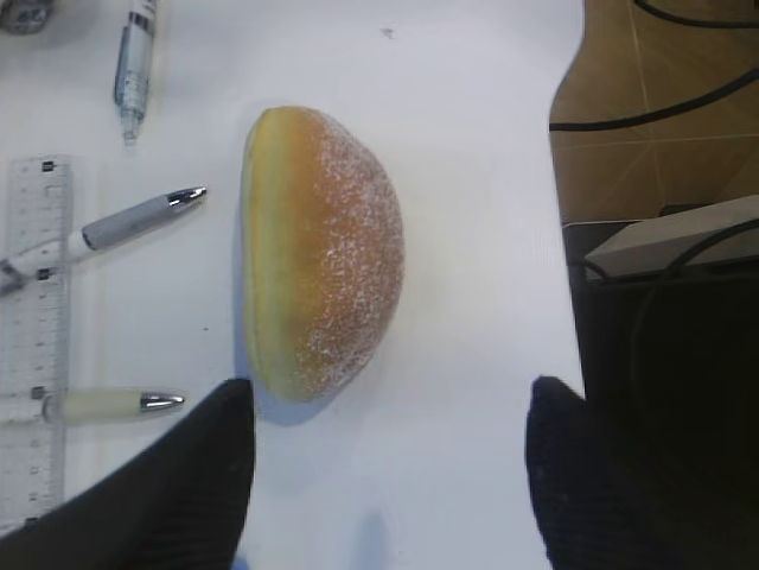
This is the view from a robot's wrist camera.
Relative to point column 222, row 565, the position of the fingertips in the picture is higher.
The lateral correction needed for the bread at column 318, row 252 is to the left.
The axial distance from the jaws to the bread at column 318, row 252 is 0.090m.
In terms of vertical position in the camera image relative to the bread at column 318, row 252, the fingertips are further down.
